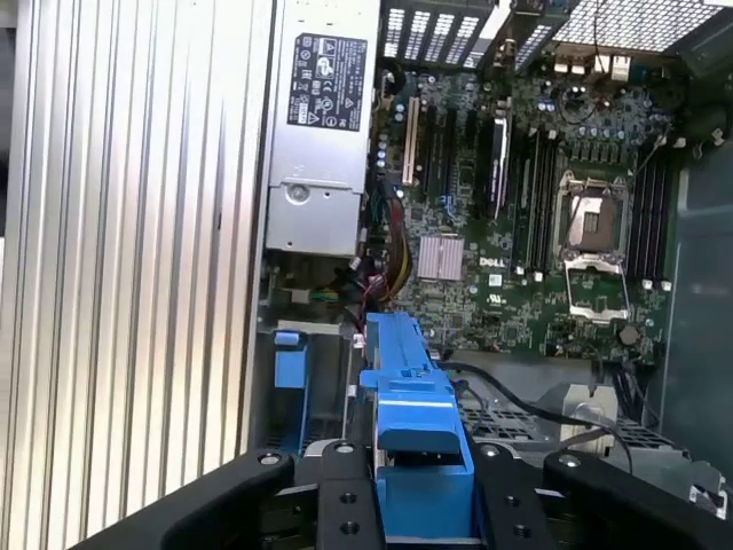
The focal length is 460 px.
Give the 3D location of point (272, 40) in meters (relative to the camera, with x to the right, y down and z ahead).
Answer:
(-0.066, -0.168, 0.314)

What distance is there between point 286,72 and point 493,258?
0.901 feet

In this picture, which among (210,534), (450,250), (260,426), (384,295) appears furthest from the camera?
(450,250)

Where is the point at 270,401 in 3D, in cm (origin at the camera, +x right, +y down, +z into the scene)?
(-8.3, 10.5, 39.6)

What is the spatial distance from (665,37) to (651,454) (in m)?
0.370

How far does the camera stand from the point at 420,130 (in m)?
0.466

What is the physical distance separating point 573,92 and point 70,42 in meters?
0.534

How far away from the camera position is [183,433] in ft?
1.605

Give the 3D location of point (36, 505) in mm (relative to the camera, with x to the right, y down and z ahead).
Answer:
(-353, 240, 479)

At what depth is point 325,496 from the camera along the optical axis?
3.60 inches

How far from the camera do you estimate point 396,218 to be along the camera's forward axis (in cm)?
40.0

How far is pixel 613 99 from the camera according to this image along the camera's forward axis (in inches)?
18.54

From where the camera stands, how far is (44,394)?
480mm

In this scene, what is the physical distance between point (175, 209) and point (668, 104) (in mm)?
536

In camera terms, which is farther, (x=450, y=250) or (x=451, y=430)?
(x=450, y=250)

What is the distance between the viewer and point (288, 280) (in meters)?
0.366

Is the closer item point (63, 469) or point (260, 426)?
point (260, 426)

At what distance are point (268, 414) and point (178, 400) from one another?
0.500ft

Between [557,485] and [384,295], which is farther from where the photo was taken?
[384,295]

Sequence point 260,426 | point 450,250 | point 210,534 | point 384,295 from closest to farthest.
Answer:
point 210,534 < point 260,426 < point 384,295 < point 450,250

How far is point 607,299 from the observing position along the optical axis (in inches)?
18.78

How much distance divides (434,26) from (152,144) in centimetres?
31.4

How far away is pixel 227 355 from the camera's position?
19.48 inches
